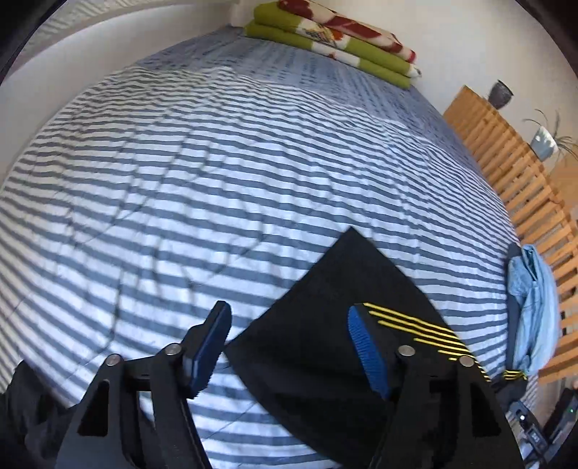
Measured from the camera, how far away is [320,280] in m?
0.196

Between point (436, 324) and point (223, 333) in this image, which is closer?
point (223, 333)

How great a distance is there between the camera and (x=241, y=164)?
23.6cm

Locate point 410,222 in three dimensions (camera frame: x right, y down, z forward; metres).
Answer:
(0.164, -0.025, 0.268)

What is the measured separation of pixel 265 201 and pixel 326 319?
0.127 m

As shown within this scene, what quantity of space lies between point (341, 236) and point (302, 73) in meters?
0.496

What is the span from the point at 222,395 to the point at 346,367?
0.104m

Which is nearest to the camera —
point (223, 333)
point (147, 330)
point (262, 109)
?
point (223, 333)

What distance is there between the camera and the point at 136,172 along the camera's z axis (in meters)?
0.196

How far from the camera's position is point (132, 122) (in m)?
0.231

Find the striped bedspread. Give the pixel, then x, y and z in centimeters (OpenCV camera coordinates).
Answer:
(217, 180), at (-7.4, -6.3, 21.7)

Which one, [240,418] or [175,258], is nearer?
[240,418]

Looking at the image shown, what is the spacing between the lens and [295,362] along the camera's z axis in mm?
156

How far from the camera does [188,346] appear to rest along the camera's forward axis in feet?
0.242

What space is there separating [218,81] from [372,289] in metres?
0.438

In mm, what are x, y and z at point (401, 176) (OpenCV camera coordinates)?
(181, -103, 314)

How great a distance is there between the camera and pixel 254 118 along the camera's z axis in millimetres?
288

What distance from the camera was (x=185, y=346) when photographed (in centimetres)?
7.4

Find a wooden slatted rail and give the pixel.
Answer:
(524, 188)
